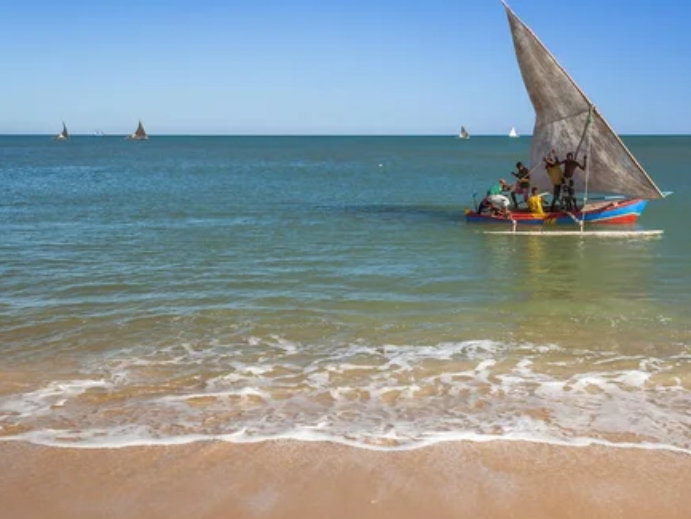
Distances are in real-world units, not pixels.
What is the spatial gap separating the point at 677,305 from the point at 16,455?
37.4 feet

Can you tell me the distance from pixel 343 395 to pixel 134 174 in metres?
61.1

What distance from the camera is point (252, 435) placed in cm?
729

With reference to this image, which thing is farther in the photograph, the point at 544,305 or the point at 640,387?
the point at 544,305

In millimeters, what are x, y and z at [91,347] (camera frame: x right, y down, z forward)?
(-3749, 1301, 10990)

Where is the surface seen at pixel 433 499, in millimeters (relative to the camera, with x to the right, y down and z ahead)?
(703, 1913, 5768)

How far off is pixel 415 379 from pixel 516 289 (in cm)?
680

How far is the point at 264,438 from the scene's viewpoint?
23.6 feet

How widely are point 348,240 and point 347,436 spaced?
15808 millimetres

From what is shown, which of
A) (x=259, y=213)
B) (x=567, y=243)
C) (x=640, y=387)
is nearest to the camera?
(x=640, y=387)

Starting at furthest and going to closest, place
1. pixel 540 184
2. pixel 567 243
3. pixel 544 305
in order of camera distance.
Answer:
pixel 540 184 → pixel 567 243 → pixel 544 305

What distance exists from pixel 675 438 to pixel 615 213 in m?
19.2

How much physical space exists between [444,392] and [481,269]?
31.4 feet

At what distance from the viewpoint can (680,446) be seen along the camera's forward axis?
671 centimetres

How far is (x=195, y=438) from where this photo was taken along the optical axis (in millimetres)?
7241

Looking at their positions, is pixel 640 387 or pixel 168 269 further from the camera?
pixel 168 269

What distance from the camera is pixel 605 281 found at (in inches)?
635

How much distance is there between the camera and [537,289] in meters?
15.4

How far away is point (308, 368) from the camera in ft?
31.9

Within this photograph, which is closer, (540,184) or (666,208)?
(540,184)

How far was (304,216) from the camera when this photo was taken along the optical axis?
98.9ft

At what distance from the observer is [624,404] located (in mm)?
7942

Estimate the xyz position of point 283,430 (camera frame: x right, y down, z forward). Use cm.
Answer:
(-63, 173, 740)
